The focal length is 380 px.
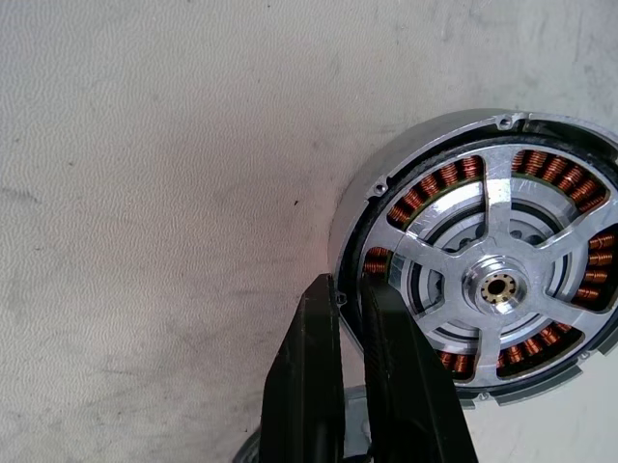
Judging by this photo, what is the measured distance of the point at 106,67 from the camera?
0.10m

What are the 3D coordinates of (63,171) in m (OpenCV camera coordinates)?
(-0.065, -0.016, 0.102)

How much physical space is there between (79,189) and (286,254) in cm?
6.2

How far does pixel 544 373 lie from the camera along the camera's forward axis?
113mm

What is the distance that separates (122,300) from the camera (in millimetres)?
116

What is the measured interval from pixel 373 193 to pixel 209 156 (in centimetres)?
4.8

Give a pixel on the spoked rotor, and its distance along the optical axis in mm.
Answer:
(497, 284), 104 mm

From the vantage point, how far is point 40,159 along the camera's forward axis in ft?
0.33

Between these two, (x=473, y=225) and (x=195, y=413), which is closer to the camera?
(x=473, y=225)

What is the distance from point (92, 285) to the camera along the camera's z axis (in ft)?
0.37

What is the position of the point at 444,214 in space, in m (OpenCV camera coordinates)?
(0.036, -0.004, 0.101)

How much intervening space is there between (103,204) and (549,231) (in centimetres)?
12.2

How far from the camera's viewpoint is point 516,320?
0.350ft

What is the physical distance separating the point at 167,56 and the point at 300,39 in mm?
37

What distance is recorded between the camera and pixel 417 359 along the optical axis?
0.07 metres

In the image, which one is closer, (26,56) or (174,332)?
(26,56)

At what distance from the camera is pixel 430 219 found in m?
0.10
